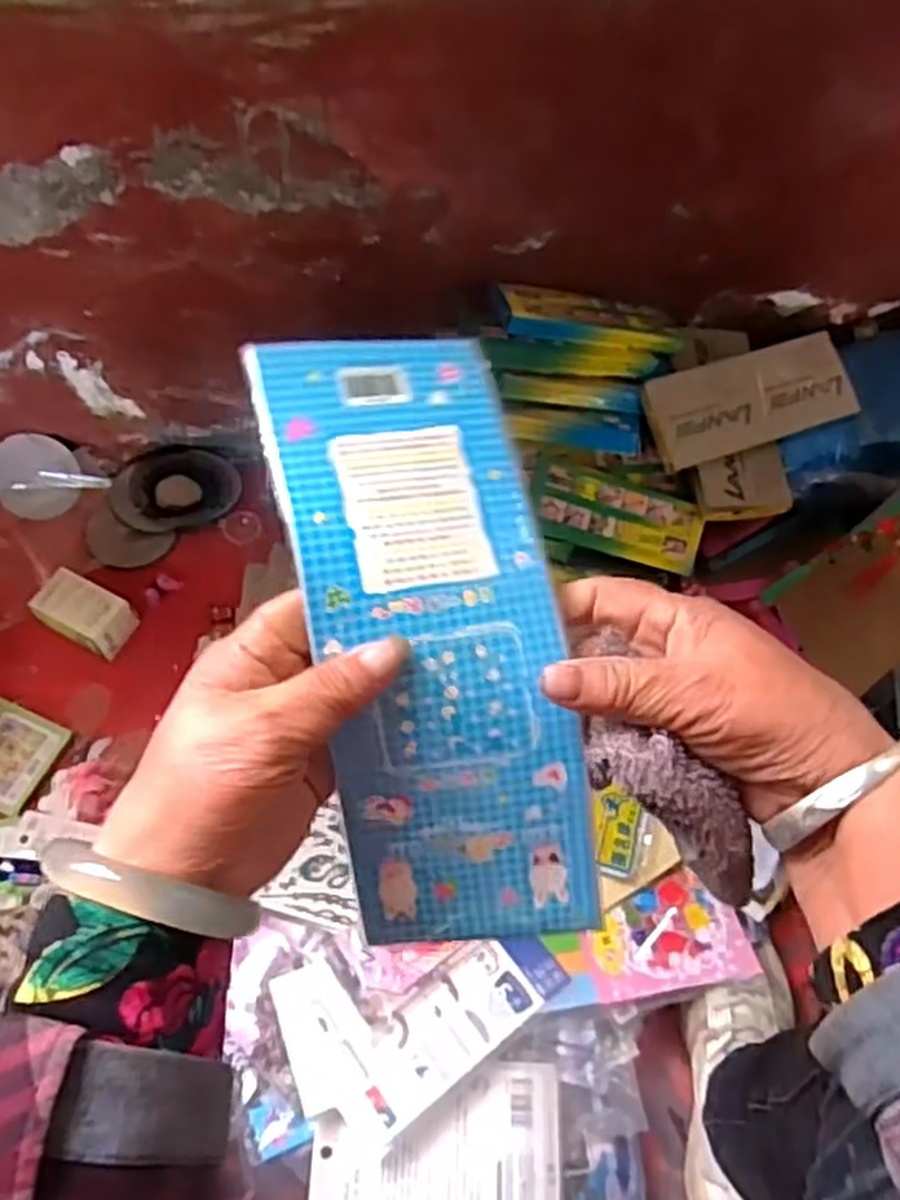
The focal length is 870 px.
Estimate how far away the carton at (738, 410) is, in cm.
85.5
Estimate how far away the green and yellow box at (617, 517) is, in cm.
83.9
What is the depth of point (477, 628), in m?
0.32
